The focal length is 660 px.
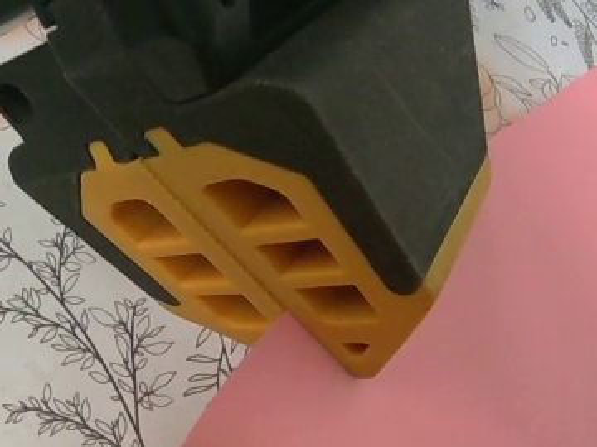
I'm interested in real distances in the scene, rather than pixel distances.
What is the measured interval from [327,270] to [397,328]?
15 millimetres

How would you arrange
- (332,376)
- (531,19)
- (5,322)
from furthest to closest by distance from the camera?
1. (531,19)
2. (5,322)
3. (332,376)

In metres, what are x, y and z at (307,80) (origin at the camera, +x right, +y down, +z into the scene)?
(0.001, -0.014, 0.066)

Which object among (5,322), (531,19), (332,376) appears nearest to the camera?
(332,376)

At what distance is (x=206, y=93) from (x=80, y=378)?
0.09 metres

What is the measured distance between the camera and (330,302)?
0.326 feet

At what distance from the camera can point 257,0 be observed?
70 millimetres

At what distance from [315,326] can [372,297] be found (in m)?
0.01

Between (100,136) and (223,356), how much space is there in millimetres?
78

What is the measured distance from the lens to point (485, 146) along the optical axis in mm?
106

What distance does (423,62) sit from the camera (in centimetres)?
8.8

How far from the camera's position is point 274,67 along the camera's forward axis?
6.7cm

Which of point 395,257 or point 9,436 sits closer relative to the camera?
point 395,257

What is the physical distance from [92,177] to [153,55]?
2.6cm

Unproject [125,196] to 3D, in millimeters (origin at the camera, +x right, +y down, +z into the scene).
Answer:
(-23, -4, 87)

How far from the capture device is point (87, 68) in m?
0.07

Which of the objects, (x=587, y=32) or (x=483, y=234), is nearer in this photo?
(x=483, y=234)

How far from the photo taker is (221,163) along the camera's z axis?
0.247ft

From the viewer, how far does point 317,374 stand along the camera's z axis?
111 mm

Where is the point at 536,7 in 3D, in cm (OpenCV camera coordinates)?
(8.2, -7.5, 23.9)

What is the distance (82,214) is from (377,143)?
4.5 cm

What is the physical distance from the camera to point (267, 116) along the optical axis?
0.07 m

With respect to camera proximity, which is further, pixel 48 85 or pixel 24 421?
pixel 24 421
